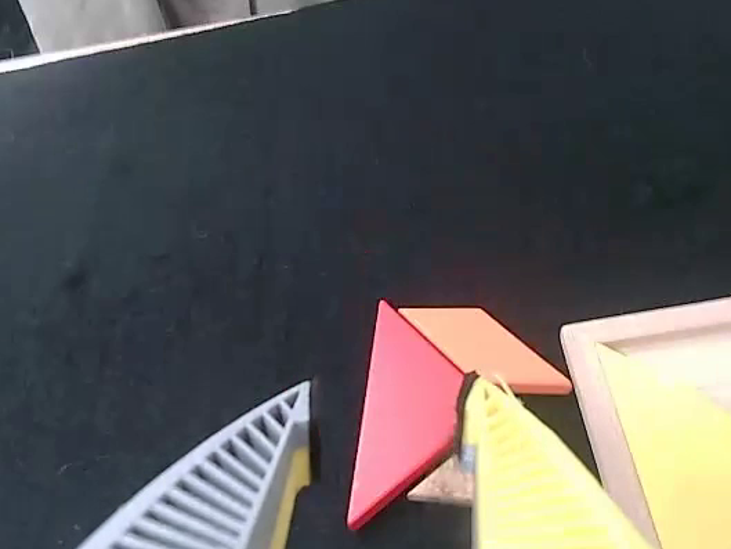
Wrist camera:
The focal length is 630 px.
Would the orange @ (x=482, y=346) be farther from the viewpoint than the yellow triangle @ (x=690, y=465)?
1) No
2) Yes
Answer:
2
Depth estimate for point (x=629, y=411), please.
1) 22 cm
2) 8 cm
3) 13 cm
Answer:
1
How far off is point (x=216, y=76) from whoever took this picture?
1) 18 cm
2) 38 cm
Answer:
2
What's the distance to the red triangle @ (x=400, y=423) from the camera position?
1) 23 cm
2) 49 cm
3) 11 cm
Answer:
1
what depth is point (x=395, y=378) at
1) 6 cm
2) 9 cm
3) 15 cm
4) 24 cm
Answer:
4
